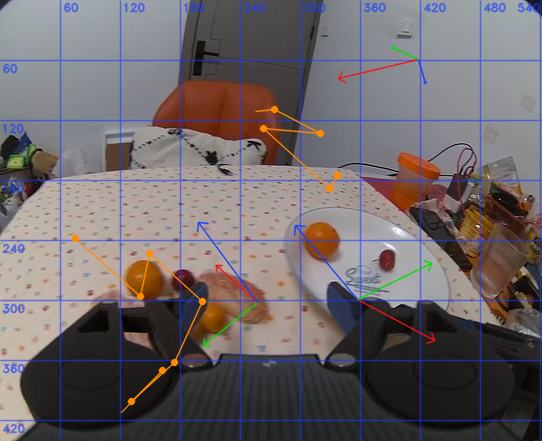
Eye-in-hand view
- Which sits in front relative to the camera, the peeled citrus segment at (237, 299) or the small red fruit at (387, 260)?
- the peeled citrus segment
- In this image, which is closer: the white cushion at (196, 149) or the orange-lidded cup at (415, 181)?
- the orange-lidded cup
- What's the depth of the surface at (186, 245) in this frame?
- roughly 0.288 m
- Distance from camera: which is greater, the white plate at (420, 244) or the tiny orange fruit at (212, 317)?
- the white plate
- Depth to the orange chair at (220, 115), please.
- roughly 0.876 m
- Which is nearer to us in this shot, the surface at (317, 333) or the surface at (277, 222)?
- the surface at (317, 333)
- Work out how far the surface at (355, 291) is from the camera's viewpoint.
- roughly 0.260 m
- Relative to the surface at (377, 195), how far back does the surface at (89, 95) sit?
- roughly 0.631 m
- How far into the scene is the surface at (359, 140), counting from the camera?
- roughly 1.215 m
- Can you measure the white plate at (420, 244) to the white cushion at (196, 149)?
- roughly 0.710 m
